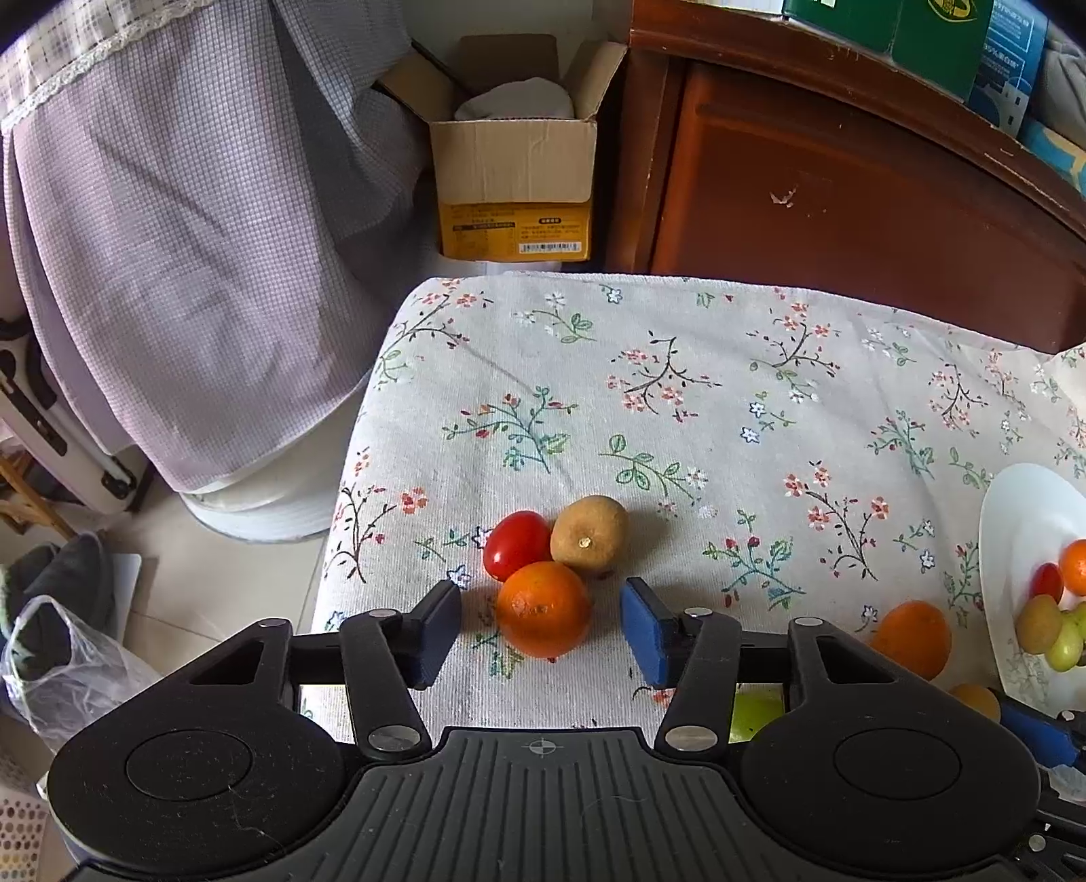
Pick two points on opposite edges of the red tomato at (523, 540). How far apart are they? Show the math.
True span ≈ 2.5 cm
Opposite edges: (482, 559), (549, 528)
Span in pixels = √((549 − 482)² + (559 − 528)²) = 74 px
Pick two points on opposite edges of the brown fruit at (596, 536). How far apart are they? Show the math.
True span ≈ 2.5 cm
Opposite edges: (557, 517), (623, 549)
Span in pixels = √((623 − 557)² + (549 − 517)²) = 73 px
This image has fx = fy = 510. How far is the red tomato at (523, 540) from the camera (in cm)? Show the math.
Depth = focal length × true span / span in pixels = 510 × 2.5 / 74 = 17.2 cm
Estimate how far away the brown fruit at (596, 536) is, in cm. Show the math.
Depth = focal length × true span / span in pixels = 510 × 2.5 / 73 = 17.5 cm
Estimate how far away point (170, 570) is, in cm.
49.2
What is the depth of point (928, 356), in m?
0.251
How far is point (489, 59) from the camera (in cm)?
46.2
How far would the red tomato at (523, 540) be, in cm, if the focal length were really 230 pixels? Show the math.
Depth = focal length × true span / span in pixels = 230 × 2.5 / 74 = 7.8 cm
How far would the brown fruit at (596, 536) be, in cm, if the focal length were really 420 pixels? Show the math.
Depth = focal length × true span / span in pixels = 420 × 2.5 / 73 = 14.4 cm
